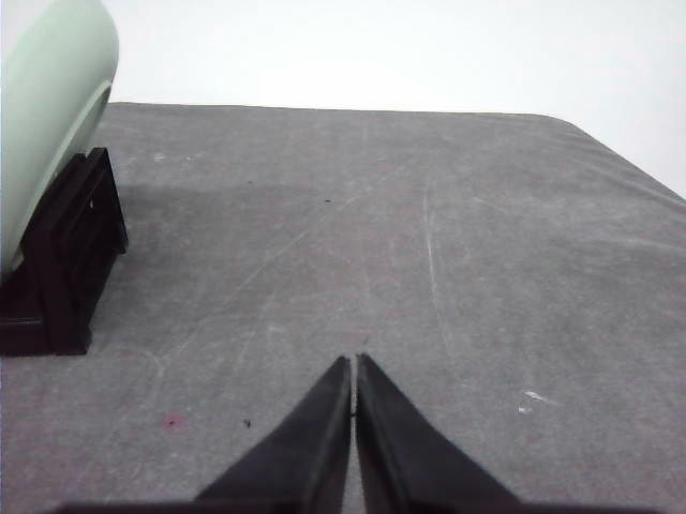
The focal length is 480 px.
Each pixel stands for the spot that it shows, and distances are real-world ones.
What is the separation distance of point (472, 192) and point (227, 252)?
0.25 meters

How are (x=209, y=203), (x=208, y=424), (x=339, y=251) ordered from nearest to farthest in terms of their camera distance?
(x=208, y=424) → (x=339, y=251) → (x=209, y=203)

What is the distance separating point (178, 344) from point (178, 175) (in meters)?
0.24

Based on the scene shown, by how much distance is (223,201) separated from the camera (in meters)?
0.44

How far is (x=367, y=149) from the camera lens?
1.879 feet

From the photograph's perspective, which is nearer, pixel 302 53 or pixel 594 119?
pixel 302 53

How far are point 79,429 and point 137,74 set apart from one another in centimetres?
53.4

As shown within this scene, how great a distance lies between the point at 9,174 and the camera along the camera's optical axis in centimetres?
20.1

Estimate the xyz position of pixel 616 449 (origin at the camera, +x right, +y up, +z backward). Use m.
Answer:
(0.133, -0.097, -0.244)

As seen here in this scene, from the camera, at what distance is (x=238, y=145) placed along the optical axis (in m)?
0.56

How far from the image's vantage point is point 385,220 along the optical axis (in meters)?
0.43

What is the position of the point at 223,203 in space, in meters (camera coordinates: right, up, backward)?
(-0.115, 0.046, -0.434)

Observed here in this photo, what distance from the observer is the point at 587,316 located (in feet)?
1.09

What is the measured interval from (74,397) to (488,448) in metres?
0.21

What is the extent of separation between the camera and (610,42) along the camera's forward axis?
657 mm

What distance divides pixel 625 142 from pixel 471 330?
580mm

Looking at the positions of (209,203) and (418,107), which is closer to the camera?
(209,203)

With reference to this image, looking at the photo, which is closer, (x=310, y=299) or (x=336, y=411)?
(x=336, y=411)

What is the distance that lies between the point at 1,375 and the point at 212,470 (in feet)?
0.44

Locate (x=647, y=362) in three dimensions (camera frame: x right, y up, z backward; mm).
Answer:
(181, -65, -298)

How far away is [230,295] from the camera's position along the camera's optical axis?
1.074ft

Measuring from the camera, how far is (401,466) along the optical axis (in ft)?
0.25

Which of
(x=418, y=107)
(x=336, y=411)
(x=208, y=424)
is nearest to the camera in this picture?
(x=336, y=411)
